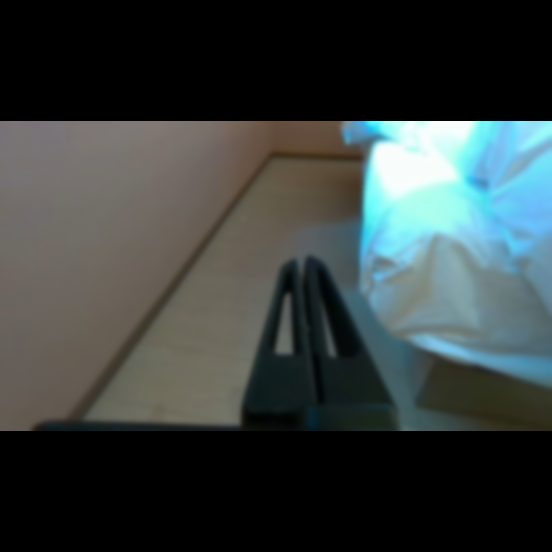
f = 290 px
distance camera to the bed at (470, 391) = 706mm
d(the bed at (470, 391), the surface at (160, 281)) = 1067mm
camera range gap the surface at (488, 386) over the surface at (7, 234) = 96mm
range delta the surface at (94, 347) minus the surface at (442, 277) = 378mm
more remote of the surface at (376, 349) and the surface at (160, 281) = the surface at (160, 281)
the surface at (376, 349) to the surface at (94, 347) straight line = 887mm
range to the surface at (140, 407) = 841mm
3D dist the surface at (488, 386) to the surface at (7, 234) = 1116mm
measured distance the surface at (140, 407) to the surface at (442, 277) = 865mm
